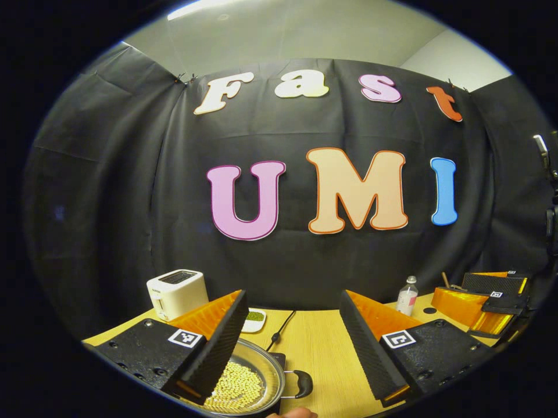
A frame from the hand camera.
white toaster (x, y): (176, 291)
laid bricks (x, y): Can't see any laid bricks.
